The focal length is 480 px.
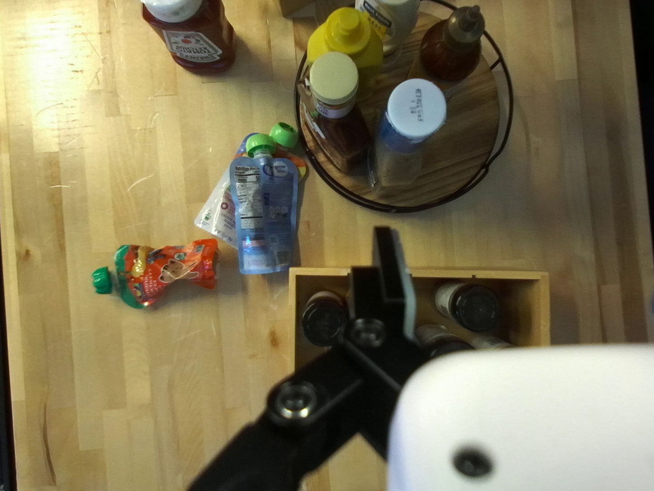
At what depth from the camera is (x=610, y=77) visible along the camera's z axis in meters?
0.564

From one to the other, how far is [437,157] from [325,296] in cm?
20.4

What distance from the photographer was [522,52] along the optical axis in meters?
0.563

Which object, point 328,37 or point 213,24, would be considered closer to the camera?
point 328,37

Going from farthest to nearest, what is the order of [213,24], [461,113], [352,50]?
[461,113], [213,24], [352,50]

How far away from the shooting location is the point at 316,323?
440 millimetres

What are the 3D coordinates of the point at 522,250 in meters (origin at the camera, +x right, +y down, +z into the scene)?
(0.233, 0.006, 0.562)

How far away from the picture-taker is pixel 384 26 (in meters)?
0.428

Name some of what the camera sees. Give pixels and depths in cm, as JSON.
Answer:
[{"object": "tray", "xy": [468, 131], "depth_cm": 53.8}]

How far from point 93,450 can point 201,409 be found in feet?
0.430

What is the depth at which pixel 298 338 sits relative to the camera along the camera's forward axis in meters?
0.520

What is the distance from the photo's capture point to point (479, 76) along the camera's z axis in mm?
545

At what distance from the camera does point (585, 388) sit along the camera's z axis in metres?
0.080

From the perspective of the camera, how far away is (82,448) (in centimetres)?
55.7

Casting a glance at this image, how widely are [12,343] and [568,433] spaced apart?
631 millimetres

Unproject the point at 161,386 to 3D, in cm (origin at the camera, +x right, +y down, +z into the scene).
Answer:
(-19.1, 16.2, 55.8)

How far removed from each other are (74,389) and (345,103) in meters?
0.446

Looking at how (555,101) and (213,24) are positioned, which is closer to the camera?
(213,24)
